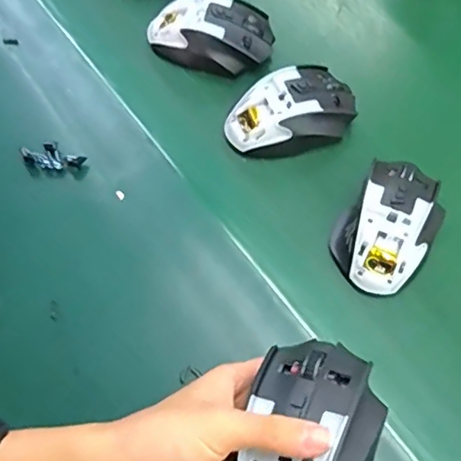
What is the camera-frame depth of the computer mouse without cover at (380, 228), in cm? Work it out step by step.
Opposite edges: (422, 171), (352, 285)
Physical size across the view: about 10.4 cm
Size in pixels = sqrt((422 - 352)^2 + (285 - 171)^2) = 134 px
Focal length: about 560 px
Depth = focal length * physical size / size in pixels = 560 * 10.4 / 134 = 43.5 cm
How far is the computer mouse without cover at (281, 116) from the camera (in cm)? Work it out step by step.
Opposite edges: (223, 131), (352, 91)
Physical size across the view: about 11.8 cm
Size in pixels = sqrt((352 - 223)^2 + (131 - 91)^2) = 135 px
Depth = focal length * physical size / size in pixels = 560 * 11.8 / 135 = 48.9 cm
